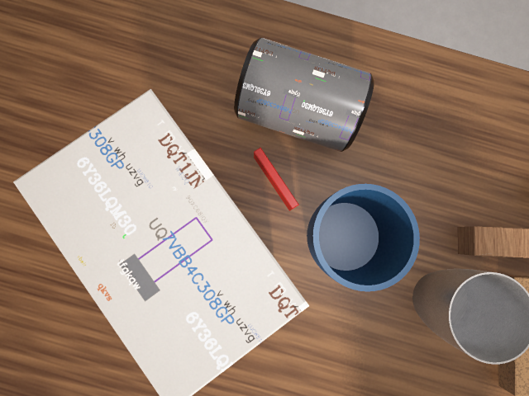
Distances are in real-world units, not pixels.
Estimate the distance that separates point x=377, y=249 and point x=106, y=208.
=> 28.6 centimetres.
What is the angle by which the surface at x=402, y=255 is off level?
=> 89°.
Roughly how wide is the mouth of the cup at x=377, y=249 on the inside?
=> 7.6 centimetres.
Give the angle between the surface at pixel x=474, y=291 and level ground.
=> 79°.
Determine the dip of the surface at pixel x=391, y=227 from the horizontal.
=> 85°.
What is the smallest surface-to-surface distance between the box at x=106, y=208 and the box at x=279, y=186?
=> 4.1 centimetres.
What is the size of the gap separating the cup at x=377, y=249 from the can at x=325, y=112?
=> 3.6 centimetres.
